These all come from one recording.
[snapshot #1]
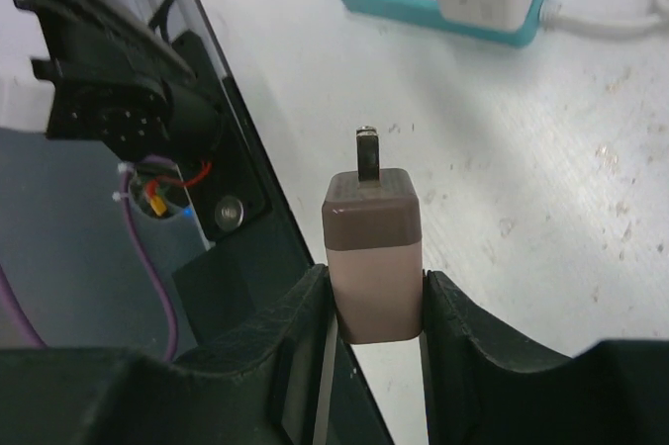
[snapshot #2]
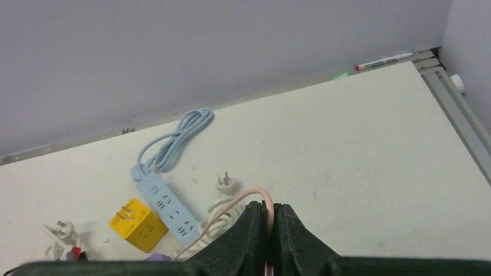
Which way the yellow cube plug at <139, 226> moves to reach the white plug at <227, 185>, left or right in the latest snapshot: right.
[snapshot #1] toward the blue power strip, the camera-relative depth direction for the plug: farther
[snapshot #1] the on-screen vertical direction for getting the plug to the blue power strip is up
